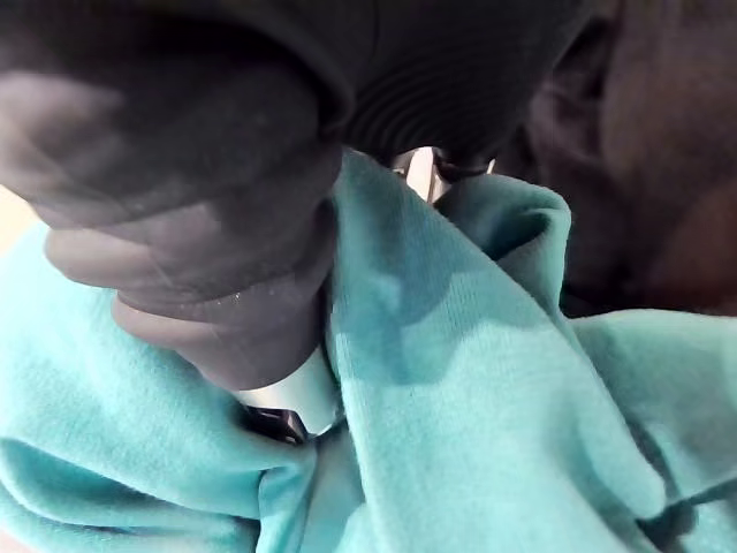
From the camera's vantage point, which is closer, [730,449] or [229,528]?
[730,449]

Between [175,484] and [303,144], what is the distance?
0.237ft

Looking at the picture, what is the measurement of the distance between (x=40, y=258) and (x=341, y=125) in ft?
0.205

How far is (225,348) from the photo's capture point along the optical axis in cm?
6.0

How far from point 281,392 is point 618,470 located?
0.069m

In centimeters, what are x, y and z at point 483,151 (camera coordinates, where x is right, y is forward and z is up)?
(3.2, 9.0, 3.6)

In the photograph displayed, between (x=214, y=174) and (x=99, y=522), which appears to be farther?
(x=99, y=522)

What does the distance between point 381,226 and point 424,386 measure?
0.113 ft

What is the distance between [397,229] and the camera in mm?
71

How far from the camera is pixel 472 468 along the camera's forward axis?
0.232 ft

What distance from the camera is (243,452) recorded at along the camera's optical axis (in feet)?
0.248

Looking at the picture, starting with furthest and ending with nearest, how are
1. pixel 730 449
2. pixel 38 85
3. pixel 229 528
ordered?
pixel 229 528 > pixel 730 449 > pixel 38 85

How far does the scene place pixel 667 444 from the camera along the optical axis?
0.074 meters

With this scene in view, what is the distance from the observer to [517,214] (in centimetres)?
8.5

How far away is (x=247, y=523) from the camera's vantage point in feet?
0.291

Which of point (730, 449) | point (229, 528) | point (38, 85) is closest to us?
point (38, 85)

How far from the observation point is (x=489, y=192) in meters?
0.088

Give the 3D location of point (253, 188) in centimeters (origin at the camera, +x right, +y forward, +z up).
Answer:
(-1.4, 4.8, 1.4)

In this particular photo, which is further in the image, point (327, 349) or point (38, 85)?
point (327, 349)

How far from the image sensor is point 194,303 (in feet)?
0.184

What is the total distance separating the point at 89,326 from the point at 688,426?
121mm

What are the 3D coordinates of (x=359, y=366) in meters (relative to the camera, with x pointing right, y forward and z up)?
(0.000, 0.073, -0.016)
